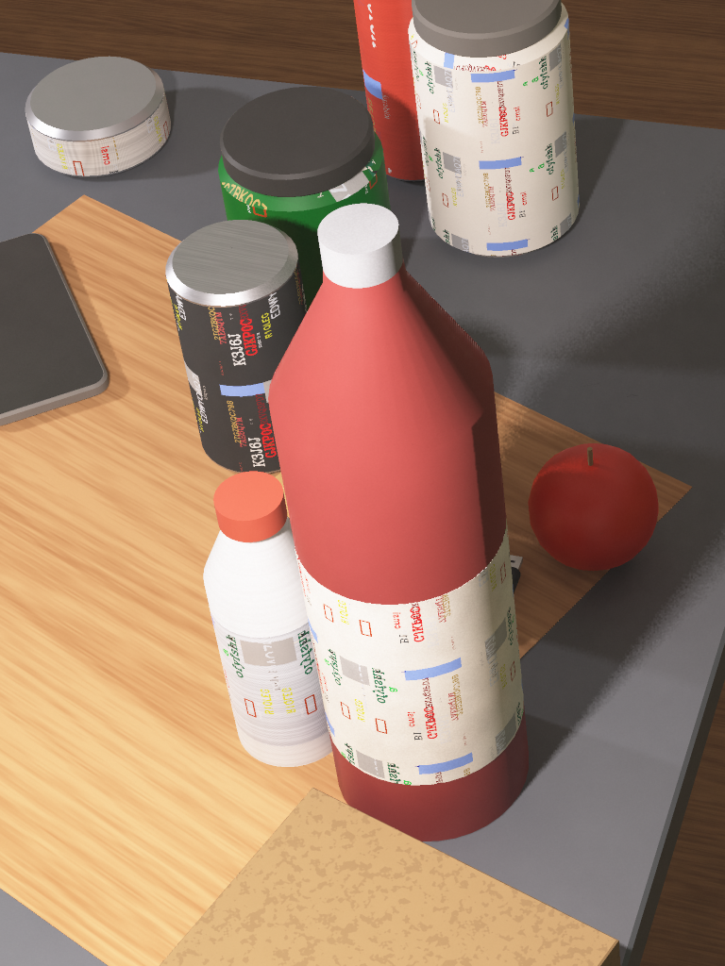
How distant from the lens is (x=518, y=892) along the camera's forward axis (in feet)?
3.317

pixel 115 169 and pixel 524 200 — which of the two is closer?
pixel 524 200

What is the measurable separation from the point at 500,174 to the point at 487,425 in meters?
0.405

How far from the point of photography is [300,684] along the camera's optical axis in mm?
1068

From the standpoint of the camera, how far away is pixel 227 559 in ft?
3.380

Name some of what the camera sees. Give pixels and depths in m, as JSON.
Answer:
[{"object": "can", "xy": [98, 117], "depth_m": 1.433}]

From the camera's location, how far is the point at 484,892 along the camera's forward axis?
3.323 ft

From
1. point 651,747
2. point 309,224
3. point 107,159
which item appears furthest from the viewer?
point 107,159

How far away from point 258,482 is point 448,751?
0.141m

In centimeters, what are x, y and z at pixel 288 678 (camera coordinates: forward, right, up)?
(106.3, -3.3, -8.7)

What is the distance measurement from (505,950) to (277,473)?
0.339 m

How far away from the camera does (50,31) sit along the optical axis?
2.923 meters

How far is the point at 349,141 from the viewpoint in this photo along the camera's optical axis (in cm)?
126.3

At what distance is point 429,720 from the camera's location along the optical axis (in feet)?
3.309

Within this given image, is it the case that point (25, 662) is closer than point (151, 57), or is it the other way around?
point (25, 662)

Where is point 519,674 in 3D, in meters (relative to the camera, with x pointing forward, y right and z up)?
(1.044, 0.068, -0.083)

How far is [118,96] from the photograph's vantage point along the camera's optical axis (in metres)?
1.447

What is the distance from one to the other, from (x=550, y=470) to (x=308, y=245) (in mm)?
209
